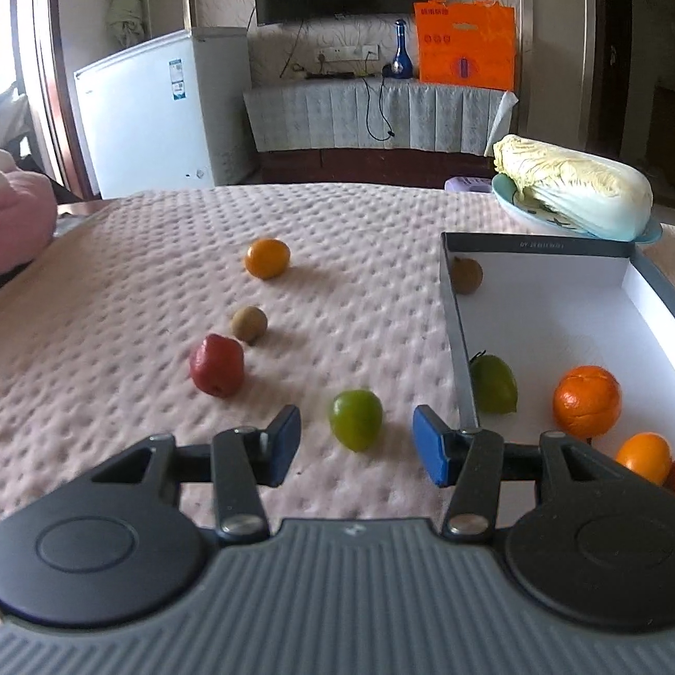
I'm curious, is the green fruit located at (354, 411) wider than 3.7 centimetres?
No
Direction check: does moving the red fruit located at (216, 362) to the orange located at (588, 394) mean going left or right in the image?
Right
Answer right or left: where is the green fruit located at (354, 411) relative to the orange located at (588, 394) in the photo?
Left
